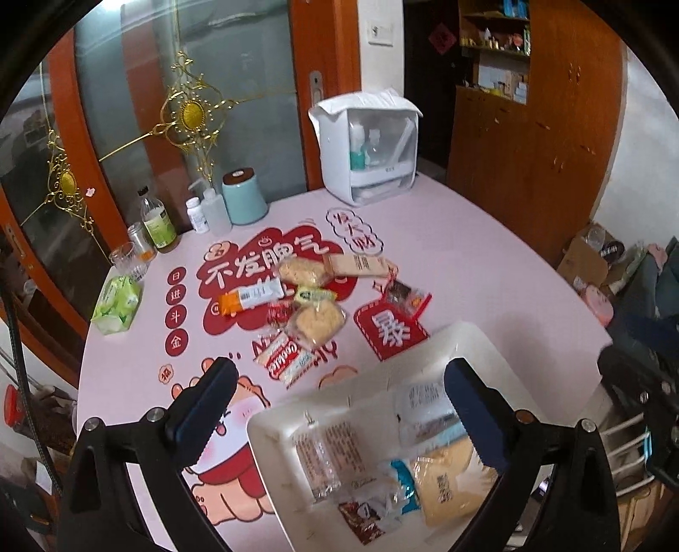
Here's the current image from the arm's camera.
Find the depth of the surface at (x=508, y=200). Use a full sentence.
The distance from the camera to the surface at (x=508, y=200) is 165.0 cm.
In this picture, how far from the camera is the surface at (x=527, y=311)? Use a full sentence.
From the viewpoint of this photo, the surface at (x=527, y=311) is 41.5 cm away.
how far is the surface at (x=442, y=221) from the surface at (x=132, y=245) in real life
Use a full sentence.
The surface at (x=442, y=221) lies at a distance from the surface at (x=132, y=245) of about 83.0 cm.
